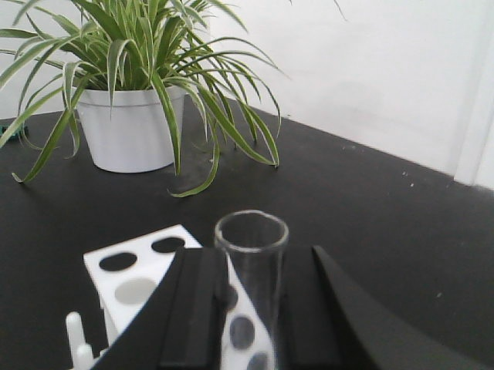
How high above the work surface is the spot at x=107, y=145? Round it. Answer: 5 centimeters
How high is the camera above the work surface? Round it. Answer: 25 centimeters
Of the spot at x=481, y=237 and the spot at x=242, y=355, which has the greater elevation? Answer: the spot at x=242, y=355
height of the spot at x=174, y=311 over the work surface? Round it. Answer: 19 centimeters
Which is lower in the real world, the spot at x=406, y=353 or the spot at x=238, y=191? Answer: the spot at x=238, y=191
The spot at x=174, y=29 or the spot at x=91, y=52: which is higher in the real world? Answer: the spot at x=174, y=29
